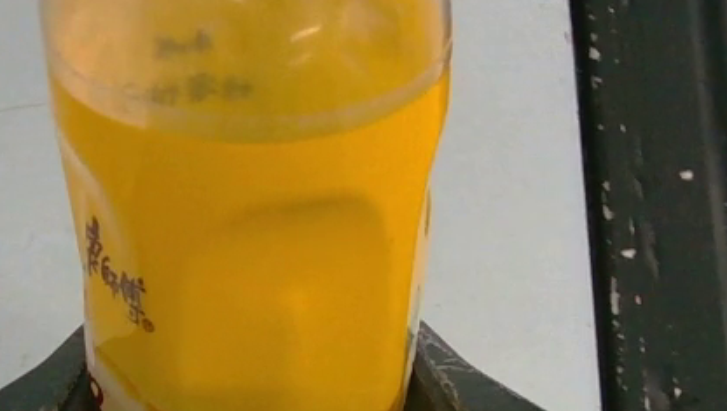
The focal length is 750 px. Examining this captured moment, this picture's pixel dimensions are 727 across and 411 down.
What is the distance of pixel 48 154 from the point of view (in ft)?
1.101

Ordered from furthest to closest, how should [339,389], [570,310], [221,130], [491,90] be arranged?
[491,90] → [570,310] → [339,389] → [221,130]

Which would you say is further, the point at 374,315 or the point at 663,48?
the point at 663,48

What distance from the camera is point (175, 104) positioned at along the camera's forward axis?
7.1 centimetres

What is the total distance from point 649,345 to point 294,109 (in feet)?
0.856

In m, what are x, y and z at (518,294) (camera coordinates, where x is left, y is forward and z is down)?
(-0.060, 0.308, 0.036)

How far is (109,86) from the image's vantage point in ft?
0.237

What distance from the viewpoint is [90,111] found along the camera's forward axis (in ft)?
0.237

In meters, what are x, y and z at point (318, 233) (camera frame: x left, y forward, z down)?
(0.005, 0.077, 0.003)

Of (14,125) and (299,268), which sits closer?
(299,268)

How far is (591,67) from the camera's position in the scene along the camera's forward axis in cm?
32.4

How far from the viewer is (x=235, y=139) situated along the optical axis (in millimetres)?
71

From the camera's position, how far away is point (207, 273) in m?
0.076

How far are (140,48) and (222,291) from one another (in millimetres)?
26

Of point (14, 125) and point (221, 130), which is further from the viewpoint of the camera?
point (14, 125)

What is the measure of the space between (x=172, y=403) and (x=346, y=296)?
0.079 ft

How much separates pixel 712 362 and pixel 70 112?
0.920 ft

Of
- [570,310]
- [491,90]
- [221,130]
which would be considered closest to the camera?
[221,130]

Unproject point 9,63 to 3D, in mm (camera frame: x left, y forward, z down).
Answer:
(171, 347, -69)

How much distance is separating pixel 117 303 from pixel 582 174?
263 millimetres

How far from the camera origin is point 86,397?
96 mm

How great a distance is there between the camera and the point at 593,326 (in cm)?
30.4

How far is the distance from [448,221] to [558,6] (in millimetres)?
103
